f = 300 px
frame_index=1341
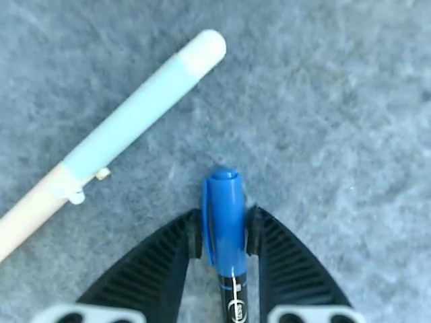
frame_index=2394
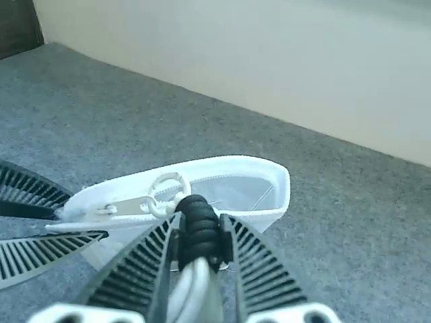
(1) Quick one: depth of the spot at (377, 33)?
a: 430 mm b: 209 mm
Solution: a
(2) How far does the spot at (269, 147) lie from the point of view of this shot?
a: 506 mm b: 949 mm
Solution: a
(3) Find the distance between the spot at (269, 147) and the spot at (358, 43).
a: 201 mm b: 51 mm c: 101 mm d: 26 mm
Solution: a
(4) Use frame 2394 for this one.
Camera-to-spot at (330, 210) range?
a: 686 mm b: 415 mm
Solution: b
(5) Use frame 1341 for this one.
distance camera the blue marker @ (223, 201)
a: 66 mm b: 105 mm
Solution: b
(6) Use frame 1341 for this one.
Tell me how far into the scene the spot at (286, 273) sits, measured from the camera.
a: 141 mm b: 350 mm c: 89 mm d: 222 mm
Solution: c
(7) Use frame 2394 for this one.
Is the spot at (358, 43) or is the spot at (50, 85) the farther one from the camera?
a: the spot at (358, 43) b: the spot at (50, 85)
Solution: b
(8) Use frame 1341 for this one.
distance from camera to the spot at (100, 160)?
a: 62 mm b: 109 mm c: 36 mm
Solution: b
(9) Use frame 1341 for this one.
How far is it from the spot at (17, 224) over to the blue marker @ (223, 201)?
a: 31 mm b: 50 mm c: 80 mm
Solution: c
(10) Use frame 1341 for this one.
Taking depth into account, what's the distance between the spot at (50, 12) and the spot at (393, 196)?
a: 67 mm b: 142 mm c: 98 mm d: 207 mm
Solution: b
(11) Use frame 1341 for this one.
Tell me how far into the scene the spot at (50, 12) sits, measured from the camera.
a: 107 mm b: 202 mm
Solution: a
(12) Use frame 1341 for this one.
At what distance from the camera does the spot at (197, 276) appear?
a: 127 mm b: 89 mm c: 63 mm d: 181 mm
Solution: a
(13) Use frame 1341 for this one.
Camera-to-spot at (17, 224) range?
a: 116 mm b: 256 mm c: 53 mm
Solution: a
